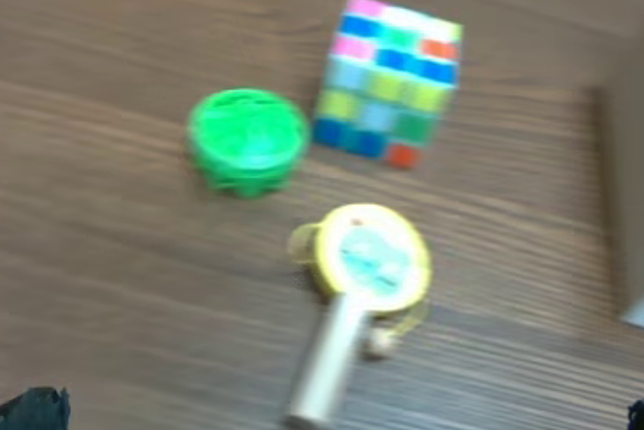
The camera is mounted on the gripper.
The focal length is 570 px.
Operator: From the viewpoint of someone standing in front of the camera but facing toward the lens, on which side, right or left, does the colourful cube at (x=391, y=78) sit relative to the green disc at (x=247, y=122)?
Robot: Left
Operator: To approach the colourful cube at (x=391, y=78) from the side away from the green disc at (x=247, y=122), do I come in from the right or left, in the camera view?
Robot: Right
